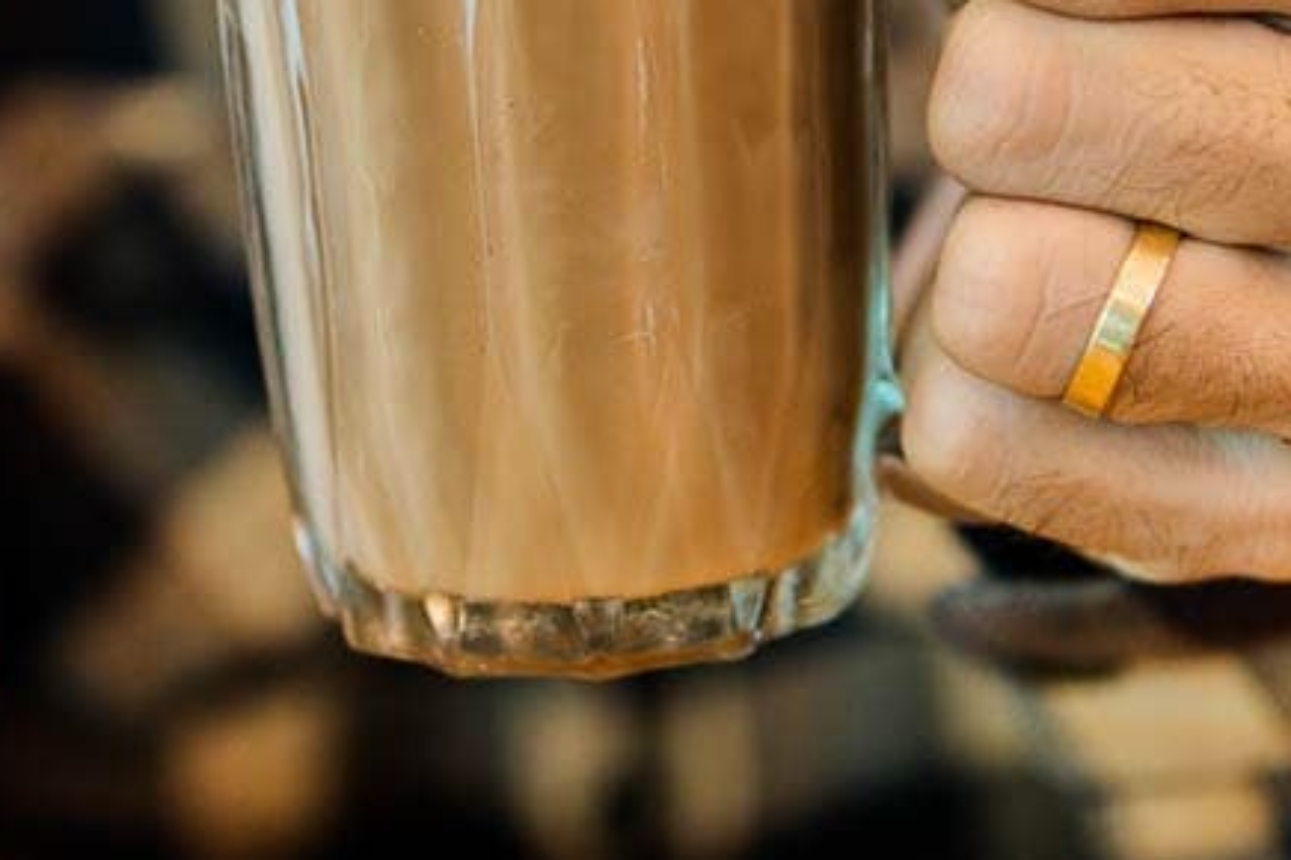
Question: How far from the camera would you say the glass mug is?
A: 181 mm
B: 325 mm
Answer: B

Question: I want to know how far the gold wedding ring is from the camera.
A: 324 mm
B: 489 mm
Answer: A

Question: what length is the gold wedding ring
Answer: 20 mm

